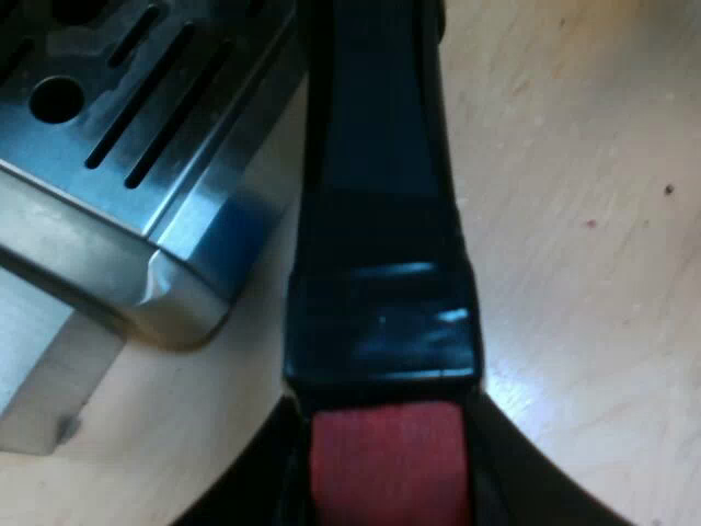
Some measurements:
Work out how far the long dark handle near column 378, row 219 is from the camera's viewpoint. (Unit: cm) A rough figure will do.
9 cm
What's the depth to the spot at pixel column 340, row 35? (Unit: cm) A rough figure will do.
11 cm
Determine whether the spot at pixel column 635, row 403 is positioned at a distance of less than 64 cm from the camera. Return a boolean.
true
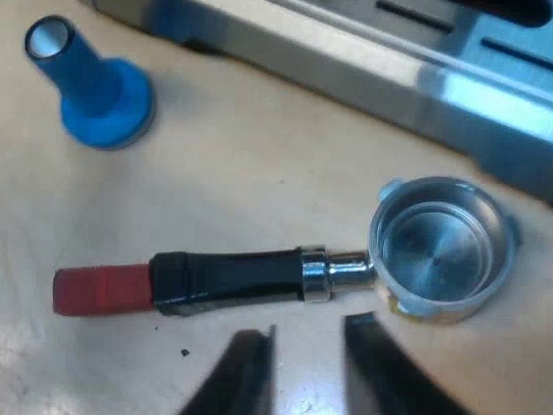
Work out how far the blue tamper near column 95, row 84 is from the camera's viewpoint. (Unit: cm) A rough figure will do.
31 cm
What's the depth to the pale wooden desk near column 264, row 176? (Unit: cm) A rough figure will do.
33 cm
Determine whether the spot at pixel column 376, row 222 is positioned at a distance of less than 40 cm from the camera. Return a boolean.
true
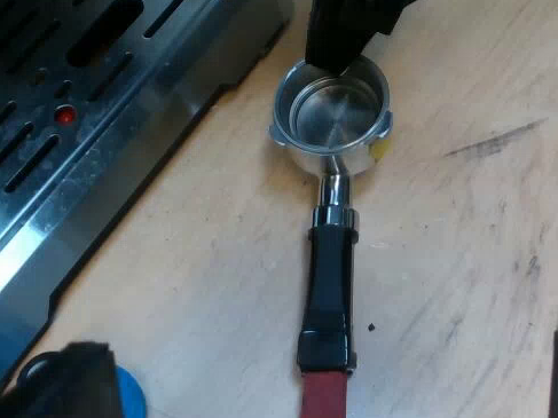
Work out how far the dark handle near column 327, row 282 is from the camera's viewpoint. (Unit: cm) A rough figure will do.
34 cm
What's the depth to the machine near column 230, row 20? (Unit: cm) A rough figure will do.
39 cm
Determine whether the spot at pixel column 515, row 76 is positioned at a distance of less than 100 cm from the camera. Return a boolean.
true
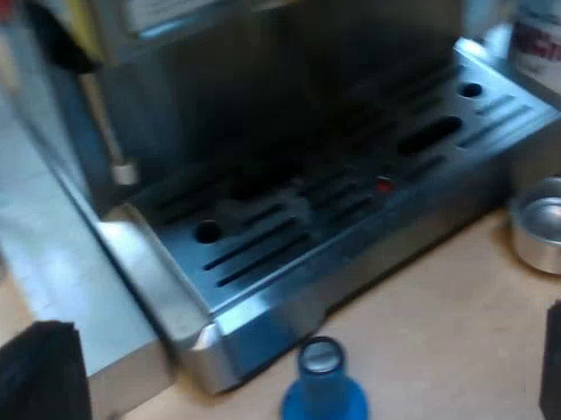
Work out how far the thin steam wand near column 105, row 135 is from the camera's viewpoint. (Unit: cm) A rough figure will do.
41 cm
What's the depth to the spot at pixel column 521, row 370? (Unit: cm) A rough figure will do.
41 cm
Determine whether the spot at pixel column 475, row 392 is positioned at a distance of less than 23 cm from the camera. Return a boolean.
false
